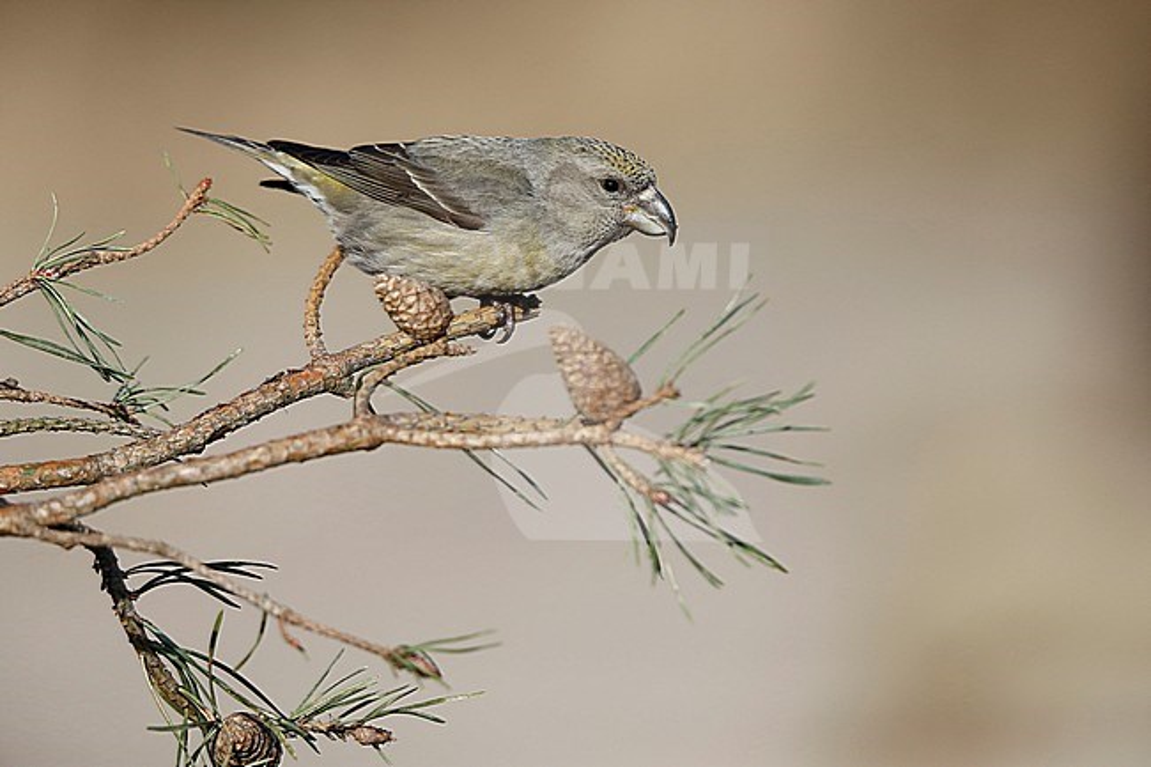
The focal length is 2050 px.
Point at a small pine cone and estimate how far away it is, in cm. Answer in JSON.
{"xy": [594, 374], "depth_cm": 61.1}
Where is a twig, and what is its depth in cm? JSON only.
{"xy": [224, 581], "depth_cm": 58.6}
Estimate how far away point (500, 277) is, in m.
0.822
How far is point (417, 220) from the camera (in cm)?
83.3
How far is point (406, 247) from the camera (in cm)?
82.5
